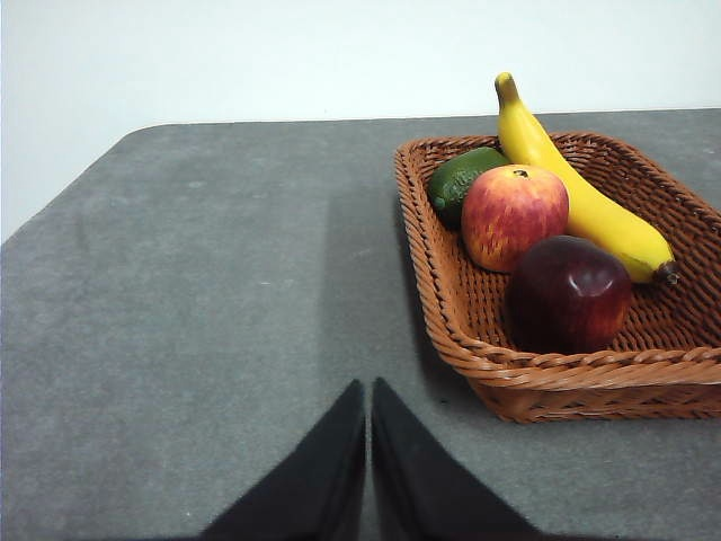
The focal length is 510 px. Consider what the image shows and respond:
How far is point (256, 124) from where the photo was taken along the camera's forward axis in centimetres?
69.8

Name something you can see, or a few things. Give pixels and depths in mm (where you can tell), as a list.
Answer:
- wicker basket (451, 306): 241 mm
- plum (569, 293): 257 mm
- grey table (204, 293): 361 mm
- red-orange fruit (515, 215): 320 mm
- banana (575, 192)
- green fruit (462, 179): 384 mm

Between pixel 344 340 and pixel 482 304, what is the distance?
0.302 feet

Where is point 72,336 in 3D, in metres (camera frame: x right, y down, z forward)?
(-0.186, 0.041, 0.324)

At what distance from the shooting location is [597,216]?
0.348 metres

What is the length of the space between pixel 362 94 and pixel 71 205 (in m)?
0.384

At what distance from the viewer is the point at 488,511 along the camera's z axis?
0.233 feet

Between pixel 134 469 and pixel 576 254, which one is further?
pixel 576 254

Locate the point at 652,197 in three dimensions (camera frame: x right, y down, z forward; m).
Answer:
(0.203, -0.053, 0.368)

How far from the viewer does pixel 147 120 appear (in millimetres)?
691

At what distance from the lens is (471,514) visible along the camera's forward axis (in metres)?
0.070

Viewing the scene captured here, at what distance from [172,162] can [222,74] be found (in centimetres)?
16.0

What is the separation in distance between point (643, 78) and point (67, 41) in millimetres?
750

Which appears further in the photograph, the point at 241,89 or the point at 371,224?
the point at 241,89

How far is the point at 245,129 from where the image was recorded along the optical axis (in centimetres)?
68.4

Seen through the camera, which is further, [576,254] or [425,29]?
[425,29]

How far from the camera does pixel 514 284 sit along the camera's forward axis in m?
0.291

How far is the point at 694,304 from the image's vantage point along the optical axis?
306 millimetres
